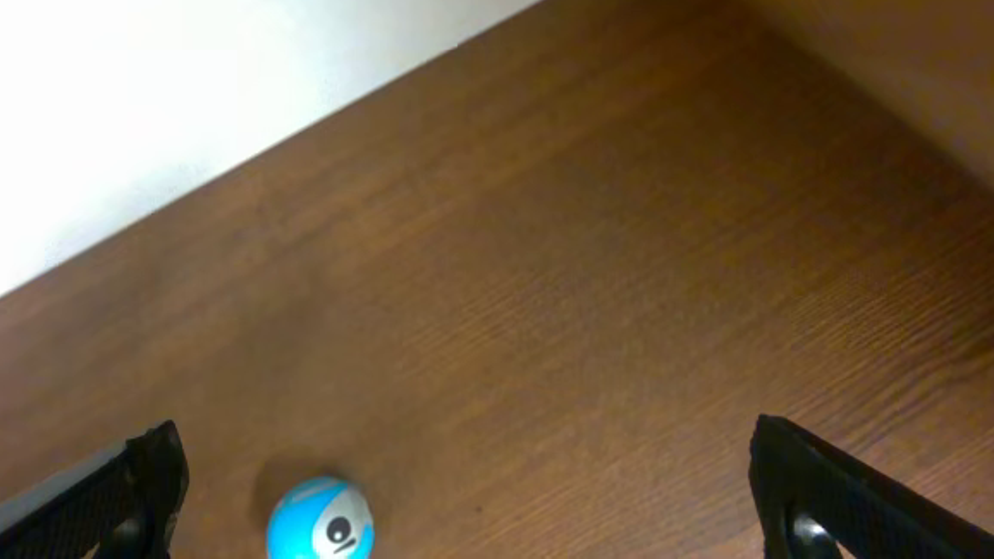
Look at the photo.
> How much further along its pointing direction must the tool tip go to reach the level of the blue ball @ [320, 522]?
0.133 meters.
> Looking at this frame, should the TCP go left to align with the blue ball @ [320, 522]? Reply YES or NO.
YES
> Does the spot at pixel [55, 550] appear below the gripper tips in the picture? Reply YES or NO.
YES.
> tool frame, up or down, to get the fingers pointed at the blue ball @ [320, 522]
Down.
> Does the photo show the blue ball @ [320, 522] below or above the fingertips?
Below.
